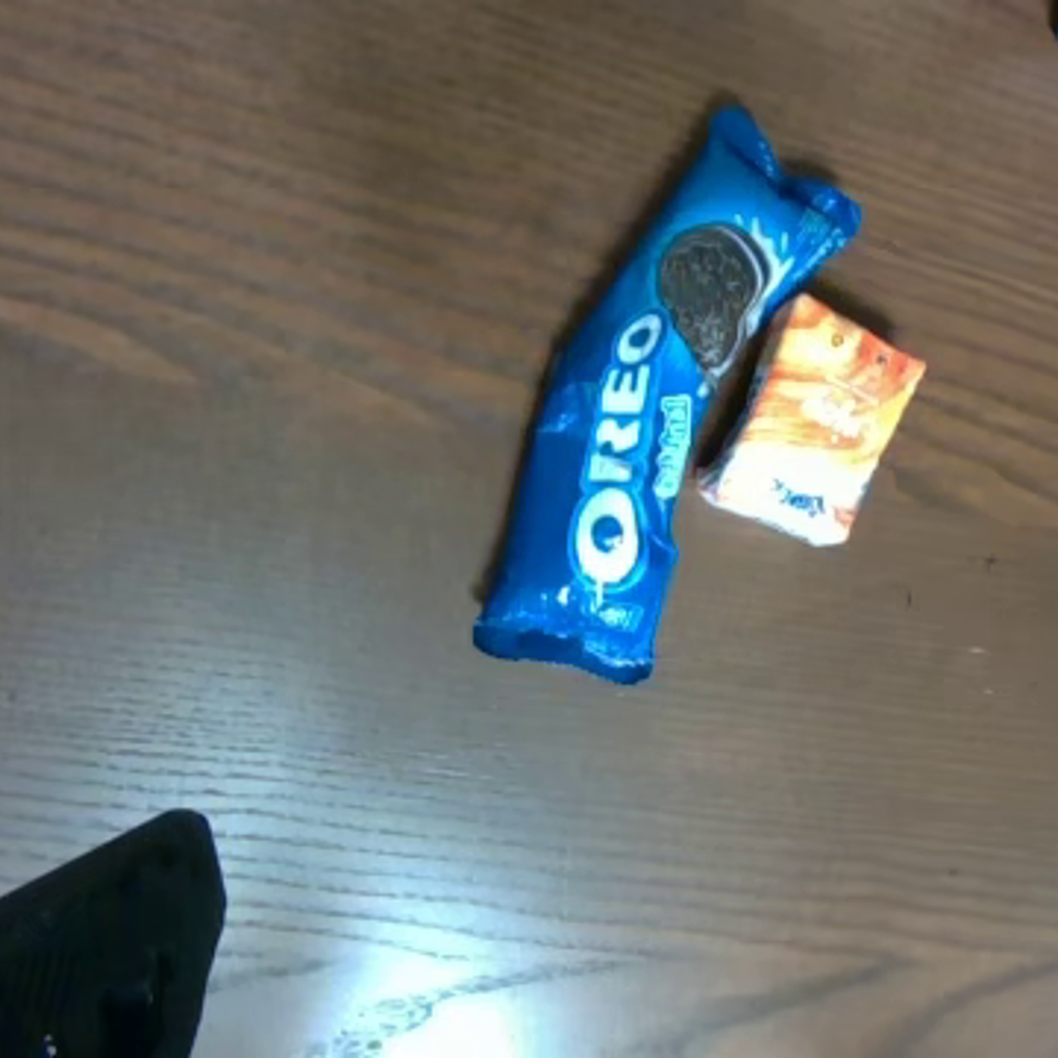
Would you need to subtract from the blue Oreo pack's x-coordinate to reach the centre's x?
yes
For a person standing where the camera is and facing the same way, which hand, right or left, is nearer to the blue Oreo pack?
right
